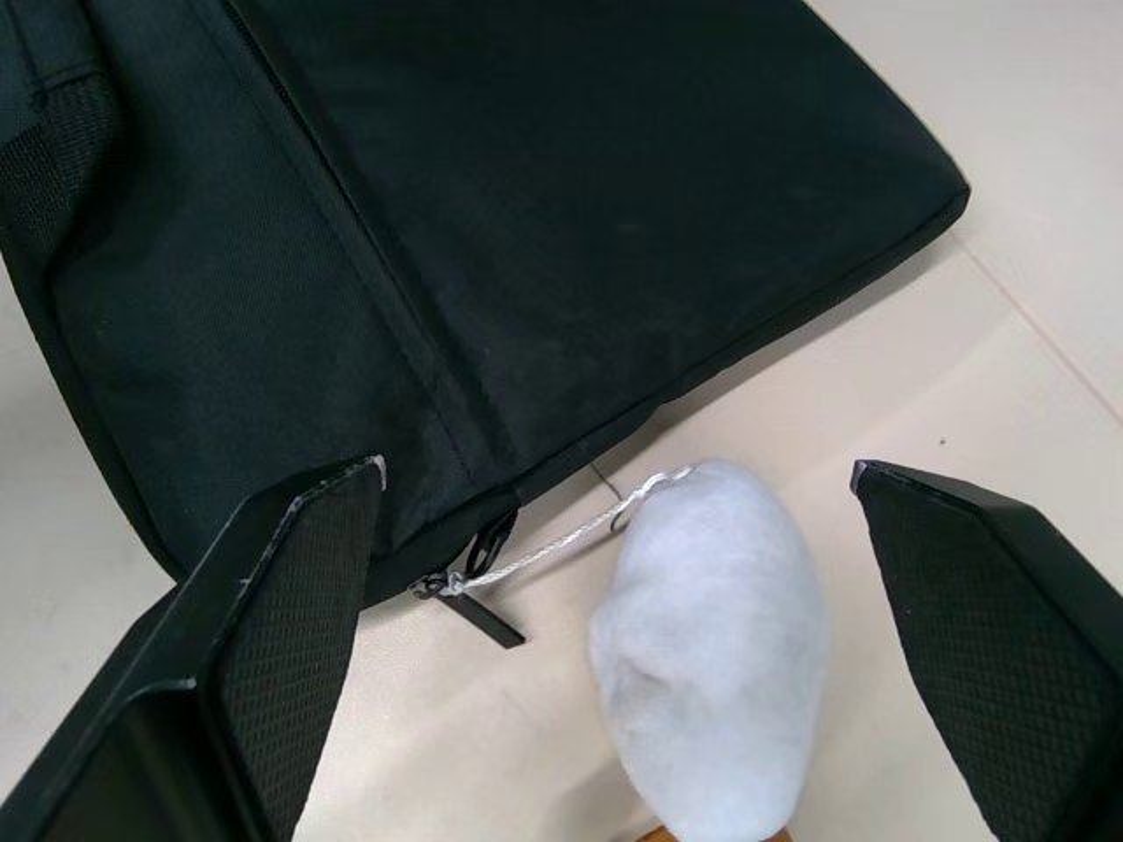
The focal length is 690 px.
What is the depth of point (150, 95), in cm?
20.2
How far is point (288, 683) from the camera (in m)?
0.069
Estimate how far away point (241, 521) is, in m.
0.074
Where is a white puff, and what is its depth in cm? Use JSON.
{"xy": [711, 651], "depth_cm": 15.5}
